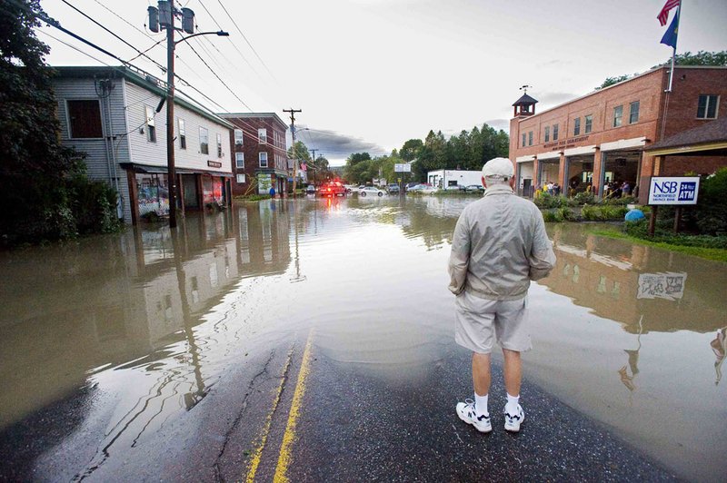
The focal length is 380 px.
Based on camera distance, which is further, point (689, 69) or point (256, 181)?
point (256, 181)

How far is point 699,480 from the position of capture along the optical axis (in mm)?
2455

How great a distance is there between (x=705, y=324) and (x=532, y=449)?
14.1 ft

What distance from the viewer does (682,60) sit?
4953 cm

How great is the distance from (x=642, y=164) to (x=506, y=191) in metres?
28.7

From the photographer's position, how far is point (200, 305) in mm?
6348

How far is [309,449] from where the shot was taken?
2773mm

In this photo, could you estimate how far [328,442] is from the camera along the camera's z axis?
2.85 m

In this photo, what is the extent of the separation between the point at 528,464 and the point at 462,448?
17.7 inches

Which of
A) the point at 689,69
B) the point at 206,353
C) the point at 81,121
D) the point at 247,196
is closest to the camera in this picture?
the point at 206,353

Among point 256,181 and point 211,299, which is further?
point 256,181

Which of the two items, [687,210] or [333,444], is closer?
[333,444]

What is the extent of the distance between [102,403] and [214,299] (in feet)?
10.7

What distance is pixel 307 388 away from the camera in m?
3.62

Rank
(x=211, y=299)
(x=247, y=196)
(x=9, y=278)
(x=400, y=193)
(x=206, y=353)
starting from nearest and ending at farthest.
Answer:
(x=206, y=353) < (x=211, y=299) < (x=9, y=278) < (x=247, y=196) < (x=400, y=193)

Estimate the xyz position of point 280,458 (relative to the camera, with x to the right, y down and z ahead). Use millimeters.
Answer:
(-591, 1547, 2678)

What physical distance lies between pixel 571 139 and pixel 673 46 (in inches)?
541

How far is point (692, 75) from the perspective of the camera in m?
23.8

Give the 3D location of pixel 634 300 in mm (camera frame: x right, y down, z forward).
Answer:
(4494, 986, 6242)

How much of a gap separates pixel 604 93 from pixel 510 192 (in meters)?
34.1

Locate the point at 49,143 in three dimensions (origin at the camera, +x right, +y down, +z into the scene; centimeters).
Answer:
(-1081, -336, 1298)

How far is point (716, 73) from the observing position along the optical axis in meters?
23.6

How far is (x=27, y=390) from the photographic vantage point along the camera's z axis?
371 centimetres
